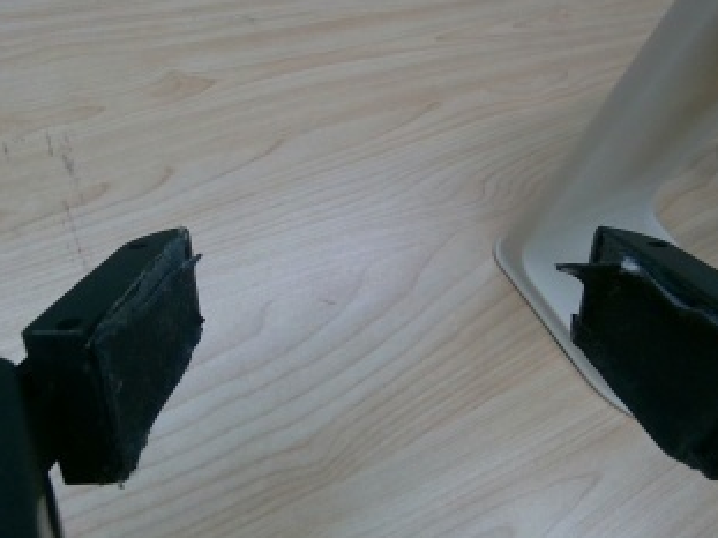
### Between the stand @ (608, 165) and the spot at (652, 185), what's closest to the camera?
stand @ (608, 165)

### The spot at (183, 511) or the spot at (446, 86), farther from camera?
spot at (446, 86)

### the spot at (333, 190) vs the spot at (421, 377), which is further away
spot at (333, 190)

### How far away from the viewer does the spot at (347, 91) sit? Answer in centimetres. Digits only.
32.6

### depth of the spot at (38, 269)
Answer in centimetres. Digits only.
22.6

